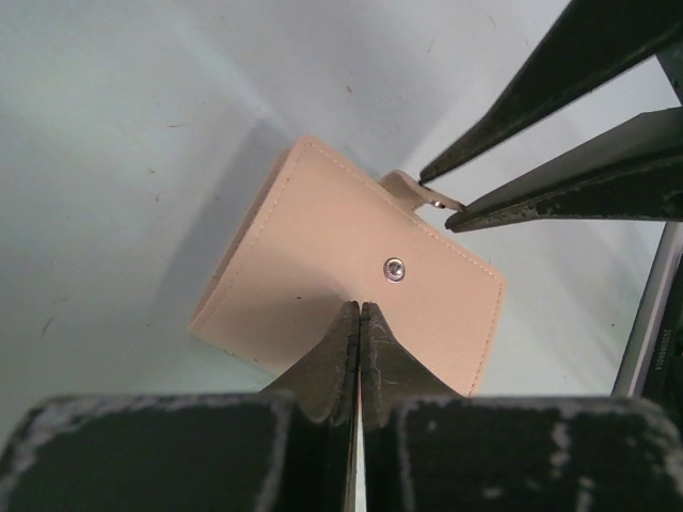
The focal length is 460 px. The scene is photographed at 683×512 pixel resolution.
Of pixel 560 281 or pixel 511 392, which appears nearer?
pixel 511 392

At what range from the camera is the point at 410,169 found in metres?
0.209

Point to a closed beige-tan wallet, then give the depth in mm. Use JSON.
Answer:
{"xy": [294, 245], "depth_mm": 145}

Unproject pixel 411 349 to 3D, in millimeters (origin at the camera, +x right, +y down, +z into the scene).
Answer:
(25, 33, 160)

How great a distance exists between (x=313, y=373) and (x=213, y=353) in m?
0.072

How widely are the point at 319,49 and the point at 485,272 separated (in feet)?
0.383

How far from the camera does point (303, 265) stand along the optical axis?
5.74 inches

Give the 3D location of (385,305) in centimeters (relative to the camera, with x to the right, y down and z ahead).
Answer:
(1.5, 1.7, 15.8)

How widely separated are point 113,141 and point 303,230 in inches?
2.59

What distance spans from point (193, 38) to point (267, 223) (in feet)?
0.259

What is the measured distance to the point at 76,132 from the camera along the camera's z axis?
0.467 ft

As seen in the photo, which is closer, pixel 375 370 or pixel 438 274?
pixel 375 370

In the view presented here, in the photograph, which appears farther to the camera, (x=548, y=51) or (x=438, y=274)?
(x=438, y=274)

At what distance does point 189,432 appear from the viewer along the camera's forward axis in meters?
0.033

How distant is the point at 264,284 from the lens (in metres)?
0.140

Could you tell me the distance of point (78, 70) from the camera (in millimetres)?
146

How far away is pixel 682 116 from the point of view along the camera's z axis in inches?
4.03

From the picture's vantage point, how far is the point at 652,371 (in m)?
0.272
